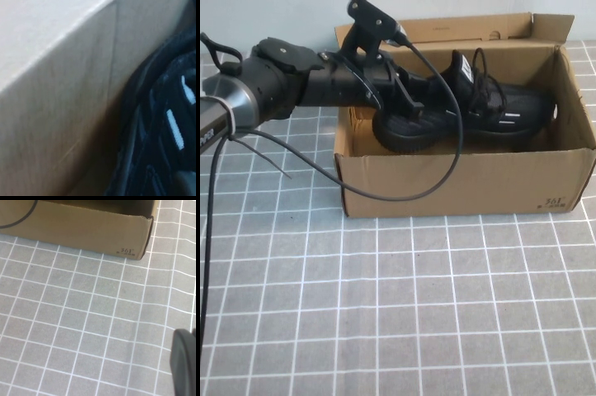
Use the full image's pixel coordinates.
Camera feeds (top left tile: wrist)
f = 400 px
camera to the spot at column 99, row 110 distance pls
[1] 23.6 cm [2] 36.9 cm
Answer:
1
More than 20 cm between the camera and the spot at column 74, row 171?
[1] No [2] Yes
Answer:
2
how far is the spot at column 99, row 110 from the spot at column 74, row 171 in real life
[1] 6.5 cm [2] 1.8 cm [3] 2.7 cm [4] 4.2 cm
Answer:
4
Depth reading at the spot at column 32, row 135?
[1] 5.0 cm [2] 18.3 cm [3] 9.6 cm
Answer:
2
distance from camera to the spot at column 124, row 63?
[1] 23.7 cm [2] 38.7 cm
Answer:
1
